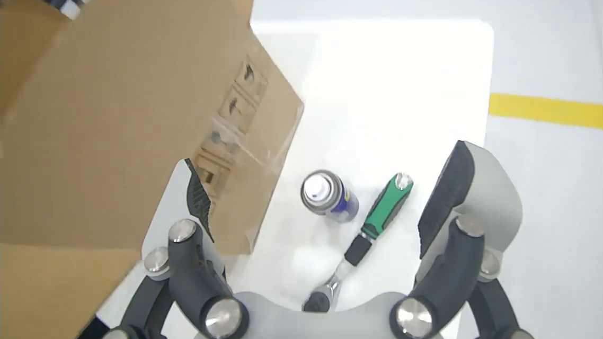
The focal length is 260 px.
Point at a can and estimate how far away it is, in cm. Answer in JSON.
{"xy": [326, 196], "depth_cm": 23.6}
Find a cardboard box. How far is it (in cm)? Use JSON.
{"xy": [128, 89], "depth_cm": 17.8}
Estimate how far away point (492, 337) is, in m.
0.069
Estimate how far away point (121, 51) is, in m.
0.170
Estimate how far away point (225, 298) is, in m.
0.061
